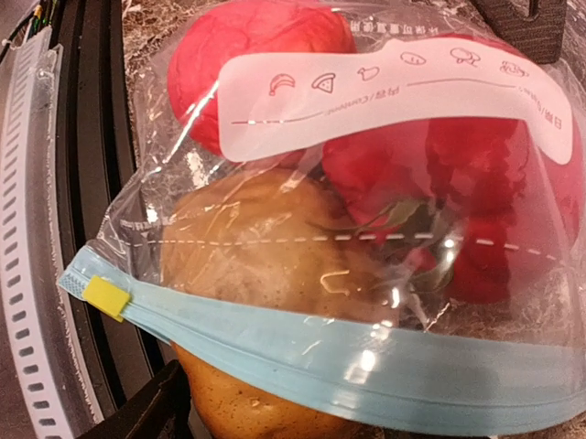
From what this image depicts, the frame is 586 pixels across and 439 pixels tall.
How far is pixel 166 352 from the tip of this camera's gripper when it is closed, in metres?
0.059

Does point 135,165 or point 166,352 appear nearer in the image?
point 166,352

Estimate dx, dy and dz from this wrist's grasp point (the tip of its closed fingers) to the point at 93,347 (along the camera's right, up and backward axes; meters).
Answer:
(-0.095, -0.011, -0.033)

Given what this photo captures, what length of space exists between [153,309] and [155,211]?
64 mm

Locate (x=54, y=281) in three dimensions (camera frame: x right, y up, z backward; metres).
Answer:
(-0.125, -0.033, -0.137)

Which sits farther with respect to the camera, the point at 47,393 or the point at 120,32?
the point at 120,32

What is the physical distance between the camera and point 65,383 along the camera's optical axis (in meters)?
0.123

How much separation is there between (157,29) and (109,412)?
0.737 feet

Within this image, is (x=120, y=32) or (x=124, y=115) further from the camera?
(x=120, y=32)

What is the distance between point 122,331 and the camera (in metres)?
0.127

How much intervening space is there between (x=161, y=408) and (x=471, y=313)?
115mm

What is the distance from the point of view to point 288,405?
6.2 centimetres

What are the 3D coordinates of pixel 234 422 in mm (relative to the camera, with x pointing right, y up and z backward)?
(-12, -49, -65)

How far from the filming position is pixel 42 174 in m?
0.155

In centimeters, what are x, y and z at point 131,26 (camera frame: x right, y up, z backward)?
(-10.8, 13.7, -17.5)

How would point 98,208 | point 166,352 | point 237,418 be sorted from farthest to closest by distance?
1. point 98,208
2. point 166,352
3. point 237,418

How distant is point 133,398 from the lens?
0.219 ft

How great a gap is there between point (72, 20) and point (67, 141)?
144mm

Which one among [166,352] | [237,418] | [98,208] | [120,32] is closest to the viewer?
[237,418]

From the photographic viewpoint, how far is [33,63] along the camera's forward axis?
18.9cm

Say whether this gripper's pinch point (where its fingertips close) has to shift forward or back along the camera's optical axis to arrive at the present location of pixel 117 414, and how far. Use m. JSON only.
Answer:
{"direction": "back", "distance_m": 0.035}

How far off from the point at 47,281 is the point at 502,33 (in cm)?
22.7

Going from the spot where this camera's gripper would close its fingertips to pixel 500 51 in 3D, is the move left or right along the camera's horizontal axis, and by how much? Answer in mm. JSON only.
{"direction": "right", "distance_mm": 46}

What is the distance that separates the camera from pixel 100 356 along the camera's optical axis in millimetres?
126

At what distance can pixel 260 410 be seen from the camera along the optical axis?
0.207ft

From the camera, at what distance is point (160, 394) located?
71 mm

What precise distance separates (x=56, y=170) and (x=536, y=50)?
0.763 ft
